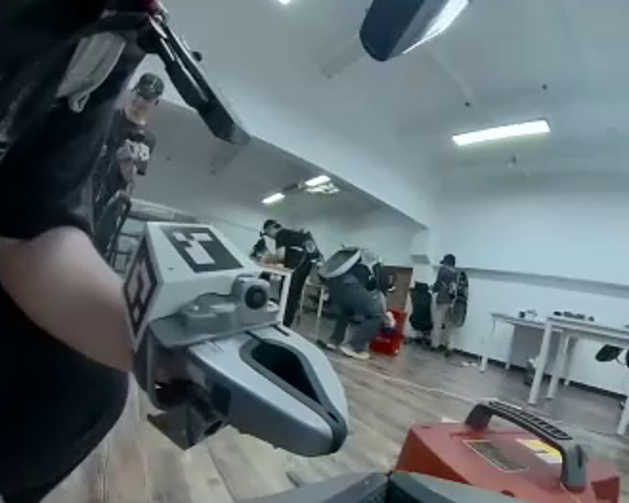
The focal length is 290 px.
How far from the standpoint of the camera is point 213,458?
0.749 m

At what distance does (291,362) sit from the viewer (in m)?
0.204

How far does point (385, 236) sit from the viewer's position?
540.7 centimetres

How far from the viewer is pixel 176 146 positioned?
5745 millimetres

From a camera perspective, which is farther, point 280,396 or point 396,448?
point 396,448

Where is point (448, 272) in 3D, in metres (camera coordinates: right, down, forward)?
(2.014, 0.258, 4.097)

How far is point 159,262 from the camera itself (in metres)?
0.191

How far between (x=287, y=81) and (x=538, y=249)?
3882 millimetres

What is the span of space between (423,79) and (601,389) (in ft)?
14.679

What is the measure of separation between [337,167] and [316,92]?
96.9 centimetres

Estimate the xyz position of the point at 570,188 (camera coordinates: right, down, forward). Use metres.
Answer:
(3.403, -1.111, 3.090)

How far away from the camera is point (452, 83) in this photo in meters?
3.097

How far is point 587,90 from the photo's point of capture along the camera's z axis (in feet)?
7.188

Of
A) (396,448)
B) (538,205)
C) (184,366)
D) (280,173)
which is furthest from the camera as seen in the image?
(280,173)

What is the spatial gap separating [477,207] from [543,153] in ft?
4.275

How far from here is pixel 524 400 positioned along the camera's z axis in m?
1.708

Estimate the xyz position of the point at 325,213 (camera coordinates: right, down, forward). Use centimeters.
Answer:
(23.1, -80.3, 627.9)

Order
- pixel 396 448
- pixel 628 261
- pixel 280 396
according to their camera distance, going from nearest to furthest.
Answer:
pixel 280 396 < pixel 396 448 < pixel 628 261

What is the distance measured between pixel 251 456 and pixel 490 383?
8.109ft

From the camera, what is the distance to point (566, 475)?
0.123m

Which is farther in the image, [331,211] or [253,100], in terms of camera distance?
[331,211]

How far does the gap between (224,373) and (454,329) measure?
14.986 feet

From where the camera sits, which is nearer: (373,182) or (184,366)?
(184,366)
